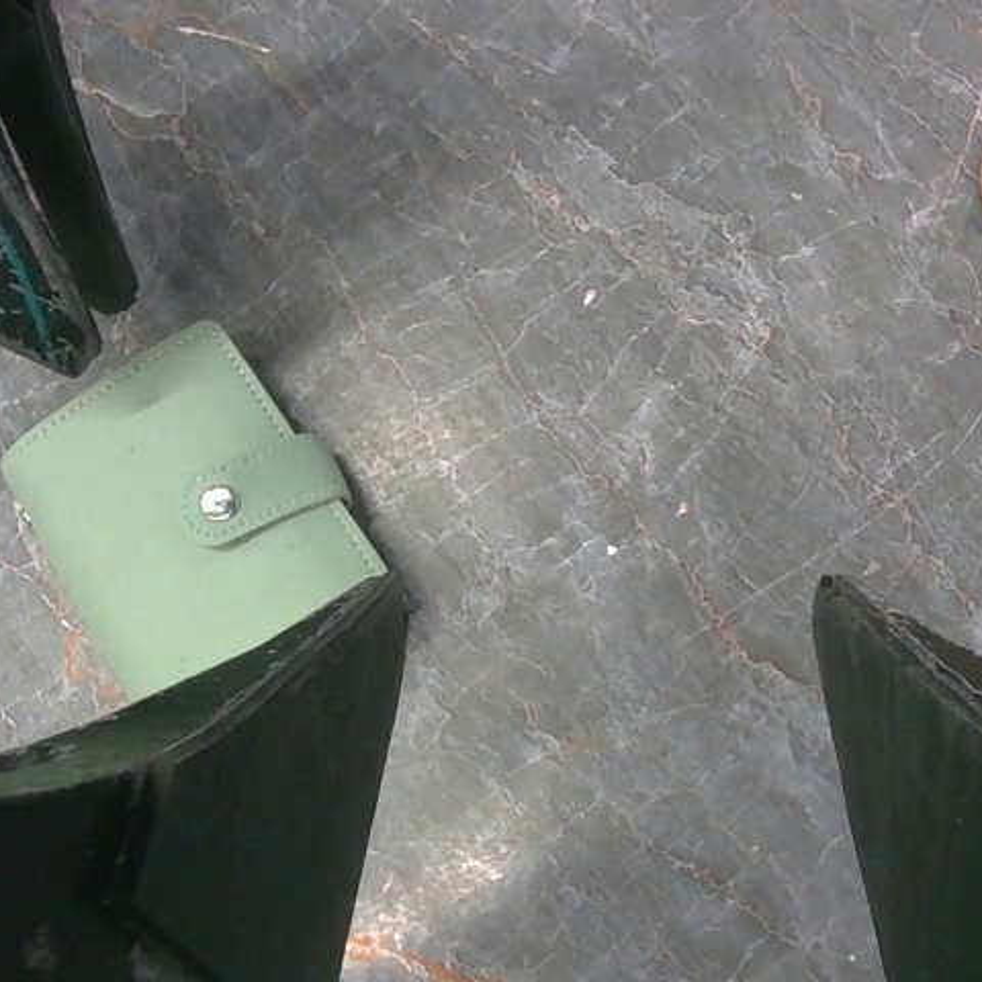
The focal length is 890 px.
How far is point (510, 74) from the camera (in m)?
0.293
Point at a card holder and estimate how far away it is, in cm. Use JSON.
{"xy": [185, 502], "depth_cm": 23.9}
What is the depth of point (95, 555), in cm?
24.1
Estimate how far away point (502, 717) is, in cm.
25.0
